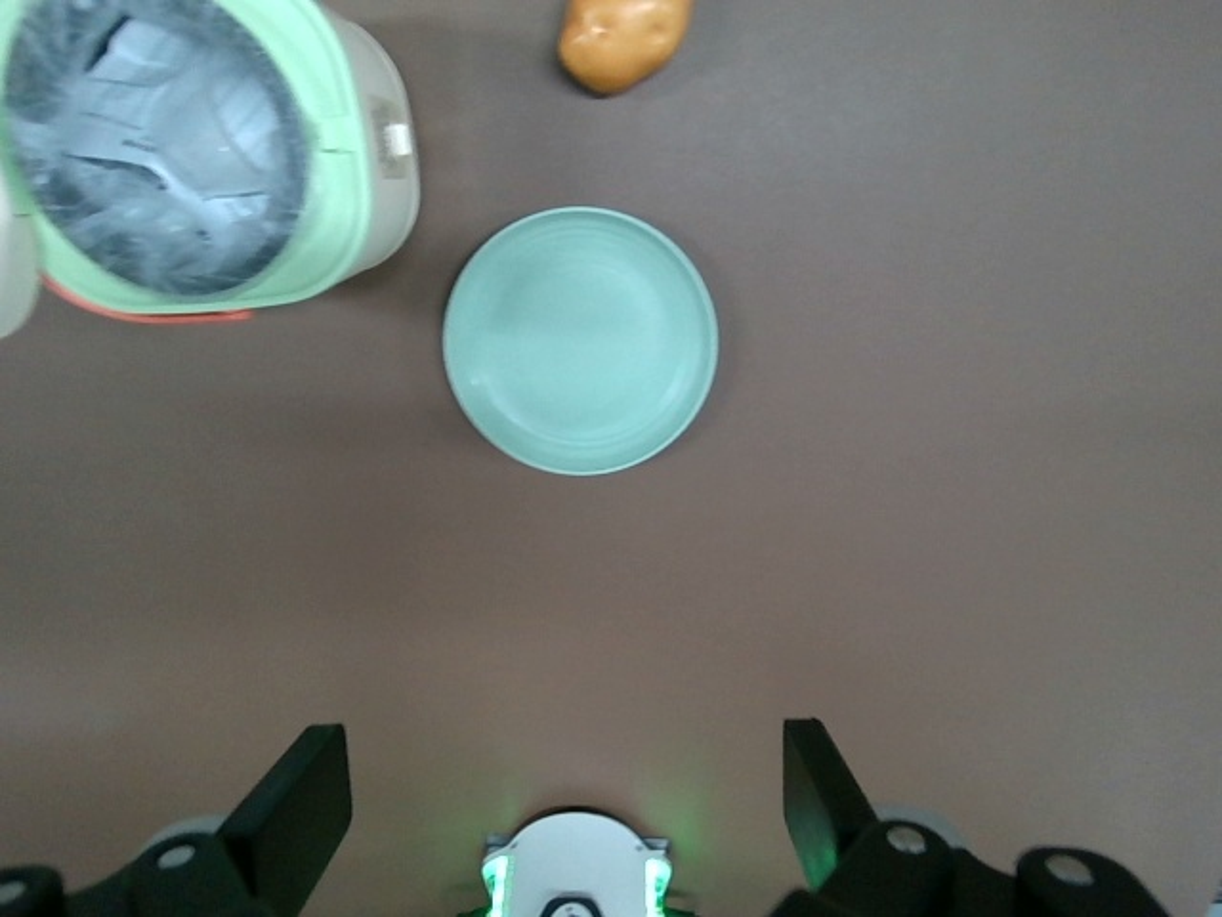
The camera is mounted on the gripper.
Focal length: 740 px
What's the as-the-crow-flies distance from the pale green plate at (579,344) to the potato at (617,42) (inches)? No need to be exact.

About 8 inches.

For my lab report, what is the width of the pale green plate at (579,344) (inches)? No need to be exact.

The pale green plate at (579,344): about 8 inches.

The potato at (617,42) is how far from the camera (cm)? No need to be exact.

Approximately 44 centimetres.

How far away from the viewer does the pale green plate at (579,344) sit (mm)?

Roughly 555 millimetres.

